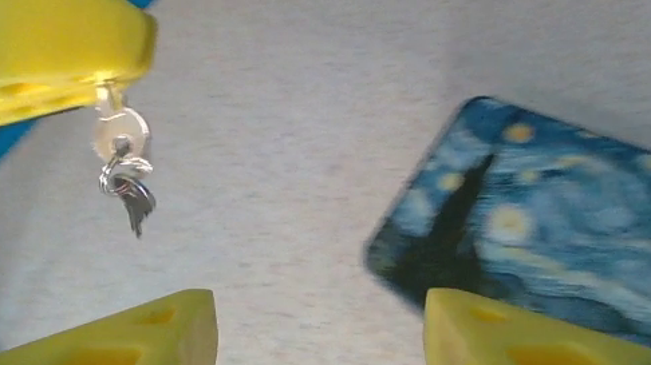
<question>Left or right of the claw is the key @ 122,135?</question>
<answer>left</answer>
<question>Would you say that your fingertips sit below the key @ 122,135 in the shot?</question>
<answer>yes</answer>
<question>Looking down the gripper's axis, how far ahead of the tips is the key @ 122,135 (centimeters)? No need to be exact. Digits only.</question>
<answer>4</answer>
